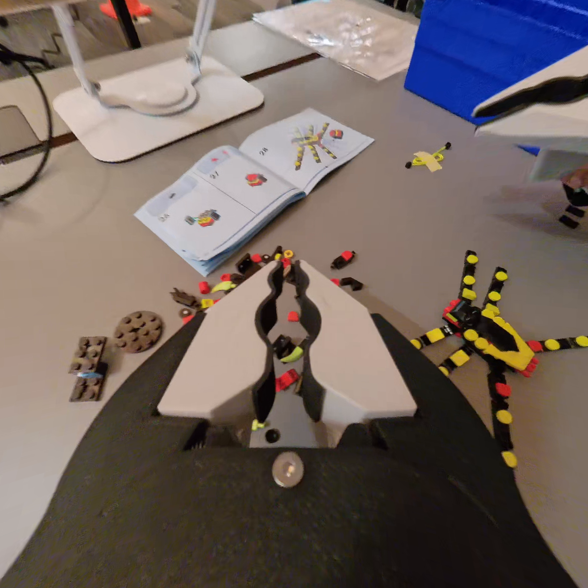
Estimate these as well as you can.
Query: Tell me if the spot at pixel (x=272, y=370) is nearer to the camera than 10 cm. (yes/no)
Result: yes
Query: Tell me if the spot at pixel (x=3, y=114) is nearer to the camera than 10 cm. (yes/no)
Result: no
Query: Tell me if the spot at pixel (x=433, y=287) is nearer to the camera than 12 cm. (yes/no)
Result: no
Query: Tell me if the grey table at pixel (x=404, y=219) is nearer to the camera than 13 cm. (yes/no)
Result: no
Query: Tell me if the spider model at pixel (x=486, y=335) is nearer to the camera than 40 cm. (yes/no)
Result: yes
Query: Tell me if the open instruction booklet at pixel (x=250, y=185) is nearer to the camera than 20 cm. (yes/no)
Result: no
